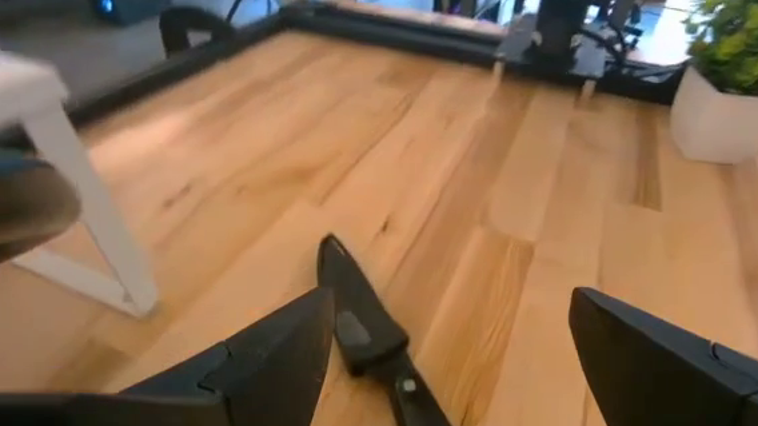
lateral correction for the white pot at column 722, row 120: Right.
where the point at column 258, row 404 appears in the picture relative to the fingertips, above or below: Below.
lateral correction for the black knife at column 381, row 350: Left.
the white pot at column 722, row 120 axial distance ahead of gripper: 277 millimeters.
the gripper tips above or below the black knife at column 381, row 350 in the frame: Above.
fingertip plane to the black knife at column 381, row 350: 84 millimeters.
